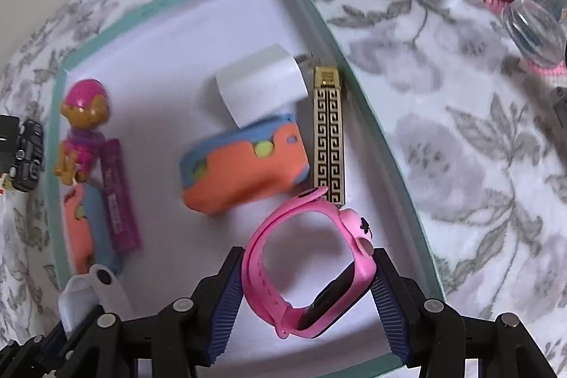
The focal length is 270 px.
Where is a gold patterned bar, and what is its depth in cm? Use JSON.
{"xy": [329, 134], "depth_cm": 13.8}
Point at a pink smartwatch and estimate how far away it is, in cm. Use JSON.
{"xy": [314, 259], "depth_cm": 14.5}
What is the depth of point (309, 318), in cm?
10.5
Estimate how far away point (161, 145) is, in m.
0.165
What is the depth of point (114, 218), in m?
0.146
